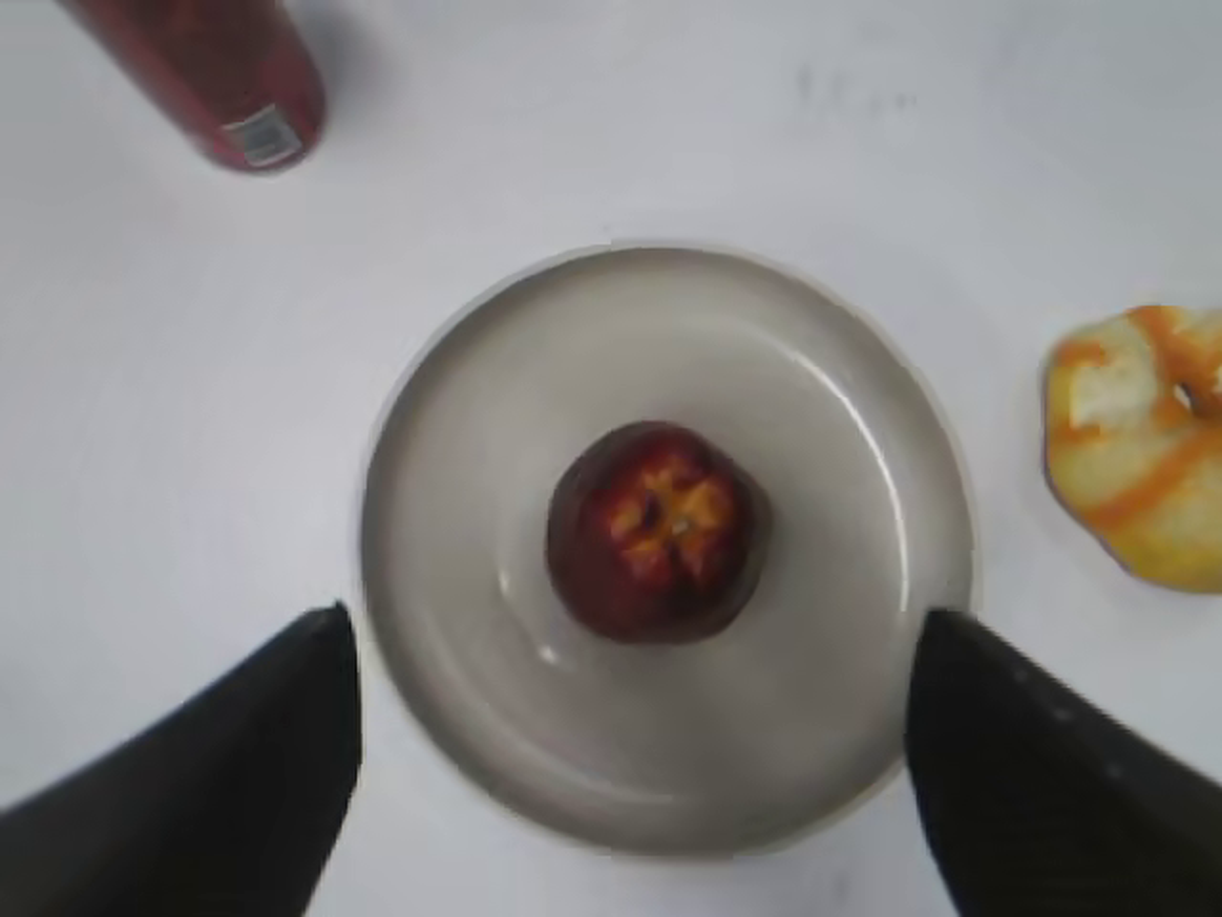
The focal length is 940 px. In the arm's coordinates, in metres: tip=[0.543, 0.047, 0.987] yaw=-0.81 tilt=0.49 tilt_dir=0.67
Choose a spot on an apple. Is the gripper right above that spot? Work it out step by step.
Apple: at (657, 532)
Going straight down, the gripper lands at: (594, 597)
Offset right in the image ≈ 0.017 m
Offset up in the image ≈ 0.020 m
Image right, in the arm's axes = (cos(yaw), sin(yaw)) = (cos(-0.81), sin(-0.81)) = (0.689, -0.724)
Image up, in the arm's axes = (-sin(yaw), cos(yaw)) = (0.724, 0.689)
Move = offset right × image right + offset up × image up = 0.017 × (0.689, -0.724) + 0.020 × (0.724, 0.689) = (0.026, 0.001) m
Target = tip + move = (0.543, 0.047) + (0.026, 0.001) = (0.569, 0.048) m
Distance to move = √(0.026² + 0.001²) = 0.026 m
Lined up (within 0.02 m)? 0.026 ≥ 0.02, so no
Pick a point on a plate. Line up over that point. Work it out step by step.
Plate: at (841, 478)
Going straight down, the gripper lands at: (594, 597)
Offset right in the image ≈ 0.090 m
Offset up in the image ≈ 0.040 m
Image right, in the arm's axes = (cos(yaw), sin(yaw)) = (cos(-0.81), sin(-0.81)) = (0.689, -0.724)
Image up, in the arm's axes = (-sin(yaw), cos(yaw)) = (0.724, 0.689)
Move = offset right × image right + offset up × image up = 0.090 × (0.689, -0.724) + 0.040 × (0.724, 0.689) = (0.091, -0.038) m
Target = tip + move = (0.543, 0.047) + (0.091, -0.038) = (0.634, 0.009) m
Distance to move = √(0.091² + (-0.038)²) = 0.099 m
Lined up before the move (within 0.02 m)? 0.099 ≥ 0.02, so no
